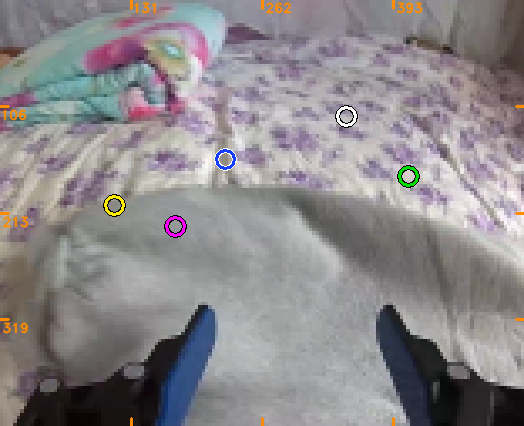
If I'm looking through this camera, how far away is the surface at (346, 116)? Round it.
about 19 inches
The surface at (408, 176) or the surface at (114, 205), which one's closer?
the surface at (114, 205)
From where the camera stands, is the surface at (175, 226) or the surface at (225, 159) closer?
the surface at (175, 226)
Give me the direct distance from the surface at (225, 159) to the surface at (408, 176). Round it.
about 9 inches
